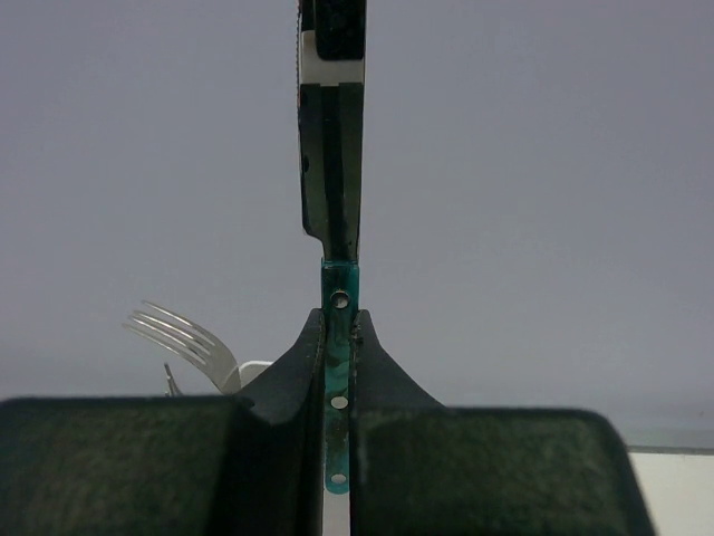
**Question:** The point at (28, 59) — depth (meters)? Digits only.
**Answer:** 0.226

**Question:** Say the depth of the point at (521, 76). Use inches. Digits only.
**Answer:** 9.6

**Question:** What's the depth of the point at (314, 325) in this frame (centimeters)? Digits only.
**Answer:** 13.2

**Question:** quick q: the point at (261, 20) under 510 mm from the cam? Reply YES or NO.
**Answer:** YES

